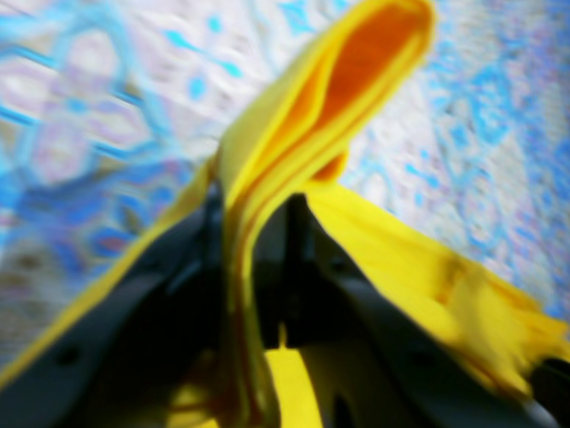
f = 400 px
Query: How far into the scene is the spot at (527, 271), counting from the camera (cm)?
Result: 56.8 cm
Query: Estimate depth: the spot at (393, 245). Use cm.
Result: 34.8 cm
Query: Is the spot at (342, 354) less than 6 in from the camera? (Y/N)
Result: Y
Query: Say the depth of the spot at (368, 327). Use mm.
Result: 68 mm
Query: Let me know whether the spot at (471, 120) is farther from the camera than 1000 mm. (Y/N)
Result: N
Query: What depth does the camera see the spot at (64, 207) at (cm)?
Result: 19.8 cm
